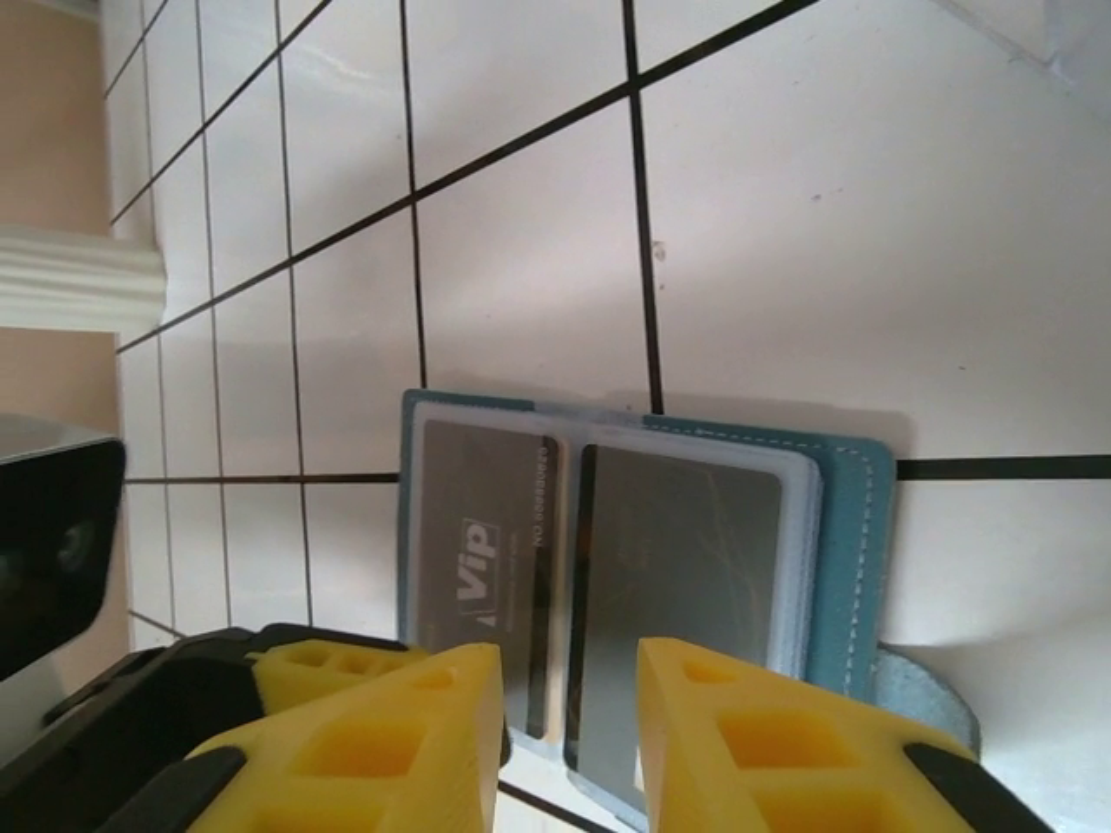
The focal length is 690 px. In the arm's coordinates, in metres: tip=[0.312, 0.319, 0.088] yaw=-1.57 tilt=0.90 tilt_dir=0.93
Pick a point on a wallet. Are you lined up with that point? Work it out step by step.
Wallet: at (851, 556)
Where the gripper would land if it went straight down: (793, 597)
Error right in the image ≈ 0.010 m
Error up in the image ≈ 0.008 m
Image right, in the arm's axes = (cos(yaw), sin(yaw)) = (cos(-1.57), sin(-1.57)) = (0.001, -1.000)
Image up, in the arm's axes = (-sin(yaw), cos(yaw)) = (1.000, 0.001)
Move = error right · image right + error up · image up = 0.010 · (0.001, -1.000) + 0.008 · (1.000, 0.001) = (0.008, -0.010) m
Target = tip + move = (0.312, 0.319) + (0.008, -0.010) = (0.320, 0.309) m
Distance to move = √(0.008² + (-0.010)²) = 0.013 m
Lined up (within 0.02 m)? 0.013 < 0.02, so yes
